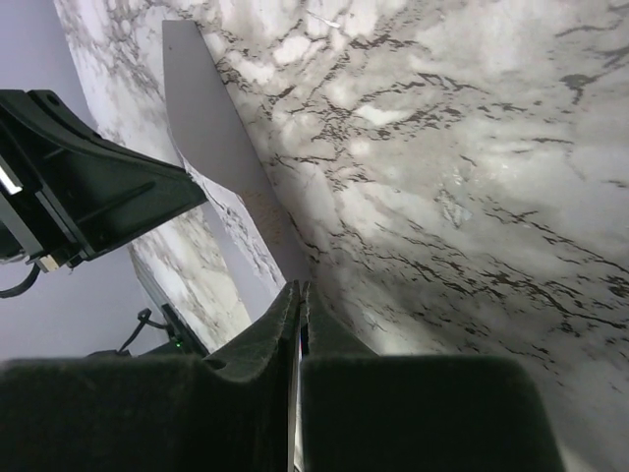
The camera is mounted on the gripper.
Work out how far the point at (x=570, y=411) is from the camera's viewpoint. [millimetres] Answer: 101 mm or so.
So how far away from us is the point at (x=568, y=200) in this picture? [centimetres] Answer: I'd estimate 8.4 cm.
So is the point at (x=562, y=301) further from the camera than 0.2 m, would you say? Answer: no
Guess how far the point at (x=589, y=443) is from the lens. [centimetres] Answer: That's 10.0 cm.
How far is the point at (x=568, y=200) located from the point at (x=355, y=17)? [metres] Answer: I'd say 0.078 m.
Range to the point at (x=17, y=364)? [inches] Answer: I'd say 1.4 in.
